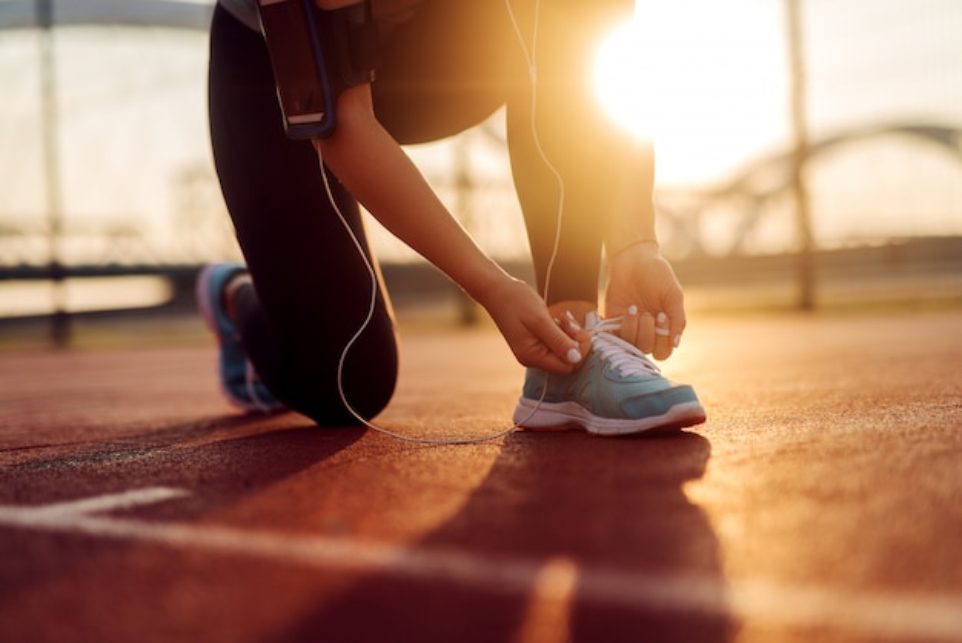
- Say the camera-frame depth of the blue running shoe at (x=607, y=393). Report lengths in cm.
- 193 centimetres
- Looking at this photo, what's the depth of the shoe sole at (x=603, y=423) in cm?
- 194 centimetres
